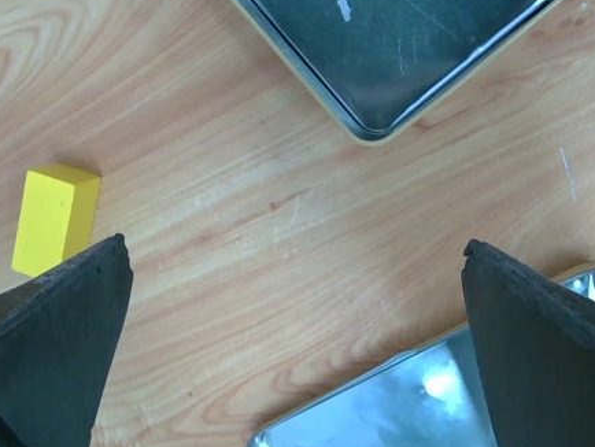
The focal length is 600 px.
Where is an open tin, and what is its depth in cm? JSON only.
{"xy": [368, 129], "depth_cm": 26.0}
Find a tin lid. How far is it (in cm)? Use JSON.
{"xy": [395, 438], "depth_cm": 28.4}
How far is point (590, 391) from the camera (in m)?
0.085
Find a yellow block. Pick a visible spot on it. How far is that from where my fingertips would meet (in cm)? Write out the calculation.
Where the fingertips would meet: pixel (295, 252), depth ≈ 14.9 cm
Yellow block: pixel (55, 218), depth ≈ 27.0 cm
Forward = object depth - fingertip depth = 27.0 - 14.9 = 12.1 cm
Right of the fingertips ≈ -11.1 cm
Down from the fingertips ≈ -0.1 cm
Total distance = √(forward² + right² + down²) = √(12.1² + (-11.1)² + (-0.1)²) = 16.4 cm
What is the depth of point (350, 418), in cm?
28.5
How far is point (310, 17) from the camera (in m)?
0.256
